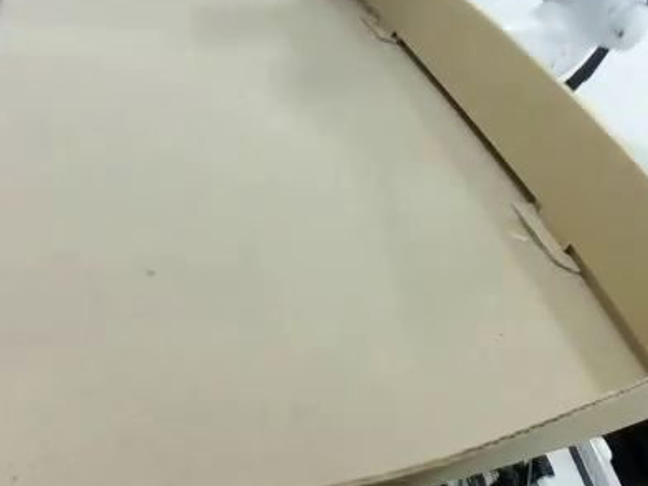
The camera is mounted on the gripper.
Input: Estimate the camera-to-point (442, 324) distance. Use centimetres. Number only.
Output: 18.0
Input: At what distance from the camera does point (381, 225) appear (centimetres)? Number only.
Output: 20.8
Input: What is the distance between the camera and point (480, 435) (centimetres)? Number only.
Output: 15.1
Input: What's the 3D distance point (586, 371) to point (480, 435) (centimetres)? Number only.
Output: 5.4
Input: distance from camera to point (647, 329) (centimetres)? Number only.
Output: 18.8
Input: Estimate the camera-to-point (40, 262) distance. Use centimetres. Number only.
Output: 15.4
